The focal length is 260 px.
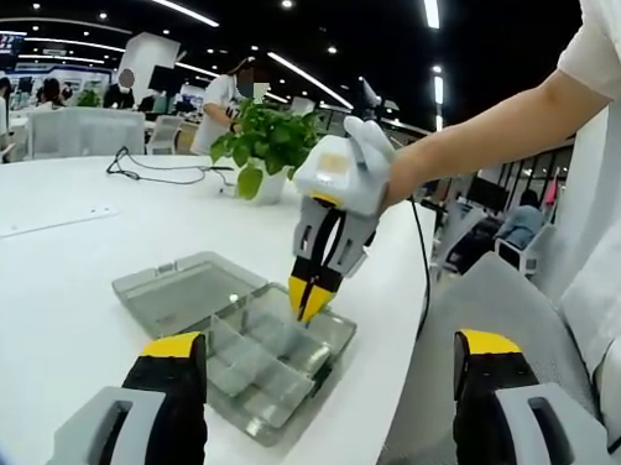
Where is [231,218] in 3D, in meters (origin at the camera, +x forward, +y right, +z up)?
(0.587, -0.183, 0.032)

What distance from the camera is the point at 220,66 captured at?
453.8 centimetres

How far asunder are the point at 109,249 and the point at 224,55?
226.42 inches

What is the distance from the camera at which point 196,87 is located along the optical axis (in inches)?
180.28

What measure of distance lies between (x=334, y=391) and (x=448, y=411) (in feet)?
0.411

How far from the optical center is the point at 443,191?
456.5 cm

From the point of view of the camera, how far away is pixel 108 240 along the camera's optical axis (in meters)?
0.337

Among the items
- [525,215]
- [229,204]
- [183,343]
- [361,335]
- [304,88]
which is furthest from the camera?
[304,88]

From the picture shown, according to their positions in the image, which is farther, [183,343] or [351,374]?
[351,374]

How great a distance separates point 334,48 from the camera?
369.7 centimetres

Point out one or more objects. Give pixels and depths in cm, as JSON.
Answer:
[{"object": "box", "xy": [173, 291], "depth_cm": 26.9}]

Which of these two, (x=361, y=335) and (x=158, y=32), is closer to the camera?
(x=361, y=335)

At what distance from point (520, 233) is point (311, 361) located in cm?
227.9

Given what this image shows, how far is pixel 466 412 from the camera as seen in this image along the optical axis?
0.205 feet

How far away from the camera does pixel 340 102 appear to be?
17.156 ft

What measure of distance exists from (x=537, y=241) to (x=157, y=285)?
7.749ft

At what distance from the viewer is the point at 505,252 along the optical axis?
175.4cm

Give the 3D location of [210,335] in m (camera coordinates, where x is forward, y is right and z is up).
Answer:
(0.228, -0.098, -0.101)
